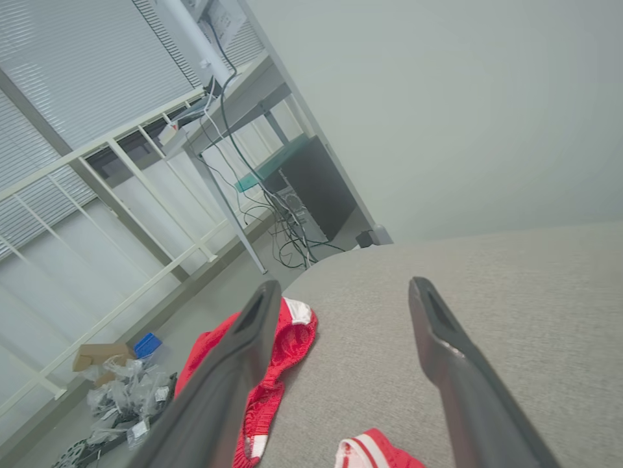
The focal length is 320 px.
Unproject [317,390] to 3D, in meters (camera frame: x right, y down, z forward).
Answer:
(0.007, 0.163, 0.335)

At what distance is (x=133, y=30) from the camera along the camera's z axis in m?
1.782

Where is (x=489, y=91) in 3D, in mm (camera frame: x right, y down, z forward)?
(289, -231, 494)

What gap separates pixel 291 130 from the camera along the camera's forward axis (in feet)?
5.487

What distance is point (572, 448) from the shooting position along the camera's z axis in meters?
0.170

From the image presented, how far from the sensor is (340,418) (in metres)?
0.291

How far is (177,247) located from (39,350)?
2.677 feet

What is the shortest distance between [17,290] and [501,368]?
2.104 metres

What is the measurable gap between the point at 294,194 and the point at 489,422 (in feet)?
4.209

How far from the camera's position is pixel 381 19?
1.716ft

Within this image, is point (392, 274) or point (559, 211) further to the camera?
point (559, 211)

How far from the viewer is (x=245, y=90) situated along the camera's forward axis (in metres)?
0.858

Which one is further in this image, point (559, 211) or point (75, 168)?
point (75, 168)

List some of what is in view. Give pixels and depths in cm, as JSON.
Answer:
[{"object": "jersey", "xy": [379, 452], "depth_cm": 21.1}]

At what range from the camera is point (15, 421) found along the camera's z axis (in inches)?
63.99

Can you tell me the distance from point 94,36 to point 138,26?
9.07 inches

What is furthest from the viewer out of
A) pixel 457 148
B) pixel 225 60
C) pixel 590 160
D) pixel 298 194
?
pixel 298 194

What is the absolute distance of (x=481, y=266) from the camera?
0.350 metres
